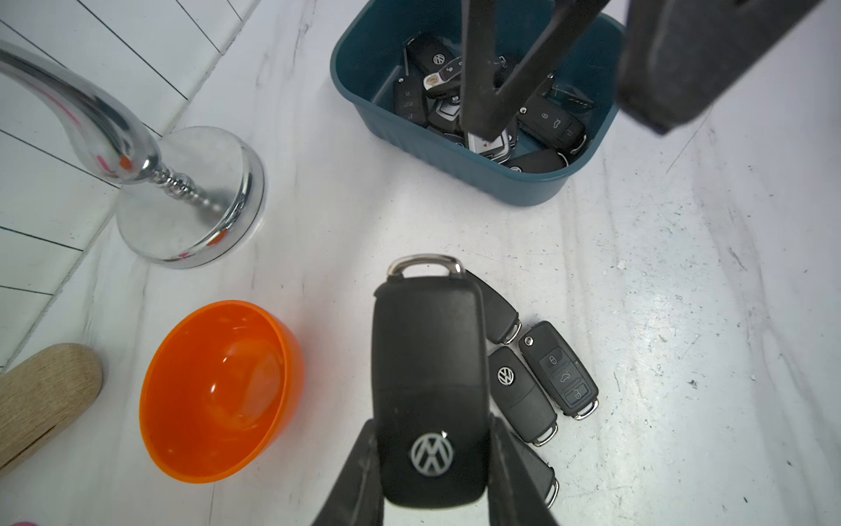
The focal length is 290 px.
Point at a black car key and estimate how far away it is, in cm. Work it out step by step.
Pixel: (562, 375)
Edge pixels: (541, 384), (578, 359)
Span in the image = √((578 − 541)² + (384 − 359)²) = 45 px
True span ≈ 3.2 cm
Distance from the camera = focal length × true span ÷ span in the image = 290 × 3.2 ÷ 45 = 20.6 cm
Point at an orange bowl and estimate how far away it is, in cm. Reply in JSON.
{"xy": [223, 384], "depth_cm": 23.8}
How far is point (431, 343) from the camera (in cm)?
7.8
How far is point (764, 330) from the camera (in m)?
0.226
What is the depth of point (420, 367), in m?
0.078
